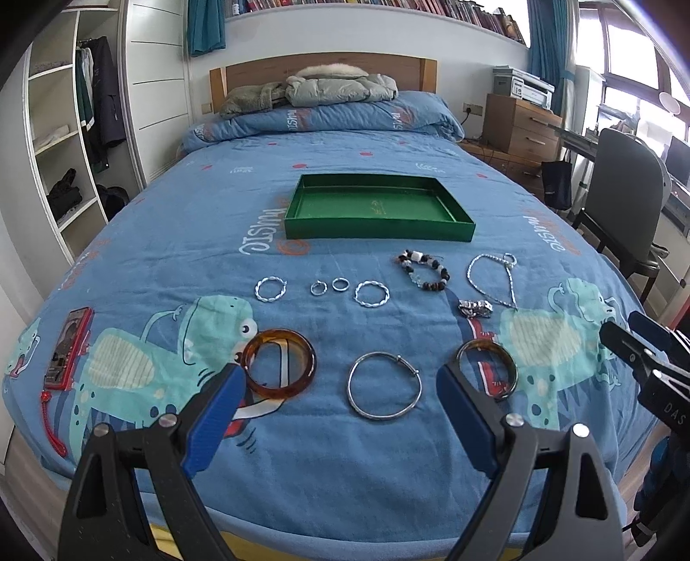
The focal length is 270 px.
Which is at less depth: the point at (380, 219) or the point at (324, 318)? Answer in a sentence. From the camera's viewpoint, the closer of the point at (380, 219) and the point at (324, 318) is the point at (324, 318).
From this vantage point, how far off is the point at (362, 287), in millimetres? Answer in a sentence. The distance between the lens and the point at (362, 287) is 321 mm.
quick q: the point at (512, 230) under 300 mm from the cam? Answer yes or no. no
Work out how far the point at (139, 184) is from the camera's viewpoint. Report lengths in millimetres. Answer in a sentence. In this image, the depth of the point at (139, 184) is roughly 1111 mm.
What is the depth value of the point at (340, 243), in millimetres? Answer in a sentence. The point at (340, 243) appears at a camera distance of 385 mm.
At what distance from the camera does the point at (163, 424) appear, in millimetres? Answer in a sentence. The point at (163, 424) appears at a camera distance of 64 mm.
